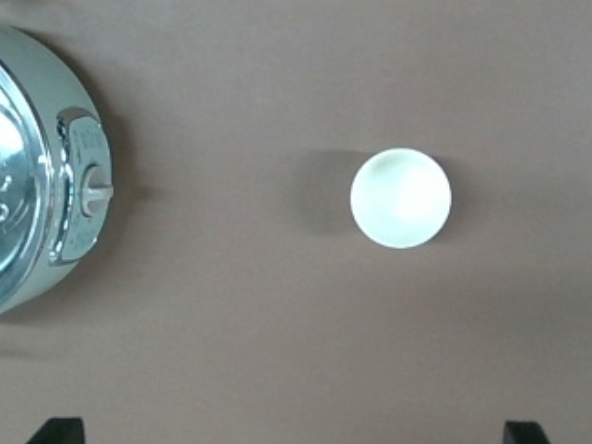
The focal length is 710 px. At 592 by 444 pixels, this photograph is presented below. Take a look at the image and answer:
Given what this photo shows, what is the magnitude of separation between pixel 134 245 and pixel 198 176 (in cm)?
8.7

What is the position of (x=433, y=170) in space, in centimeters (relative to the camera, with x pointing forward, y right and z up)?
(53.5, 10.5, 3.9)

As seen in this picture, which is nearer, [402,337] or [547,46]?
[547,46]

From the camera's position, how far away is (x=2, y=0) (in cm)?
62.3

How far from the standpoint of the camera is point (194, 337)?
0.658 meters

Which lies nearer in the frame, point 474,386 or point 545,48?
point 545,48

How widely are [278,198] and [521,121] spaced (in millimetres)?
224

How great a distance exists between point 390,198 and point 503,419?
0.255 meters

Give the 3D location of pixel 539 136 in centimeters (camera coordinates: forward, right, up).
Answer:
(60.6, 21.4, 7.5)

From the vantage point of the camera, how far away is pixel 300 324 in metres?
0.648

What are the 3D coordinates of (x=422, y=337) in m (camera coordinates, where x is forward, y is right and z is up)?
(0.642, 0.116, -0.104)

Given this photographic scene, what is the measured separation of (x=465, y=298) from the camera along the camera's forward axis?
0.633 metres

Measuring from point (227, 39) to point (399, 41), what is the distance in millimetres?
149

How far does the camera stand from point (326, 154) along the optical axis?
2.043 feet

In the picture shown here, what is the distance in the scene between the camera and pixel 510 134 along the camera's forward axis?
1.993ft

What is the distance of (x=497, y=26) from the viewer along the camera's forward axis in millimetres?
594

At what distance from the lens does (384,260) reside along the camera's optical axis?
2.078ft

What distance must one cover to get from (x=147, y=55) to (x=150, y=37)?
0.016 meters

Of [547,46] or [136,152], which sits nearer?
[547,46]

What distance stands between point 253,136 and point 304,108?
5.1 centimetres

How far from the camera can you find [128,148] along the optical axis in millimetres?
635
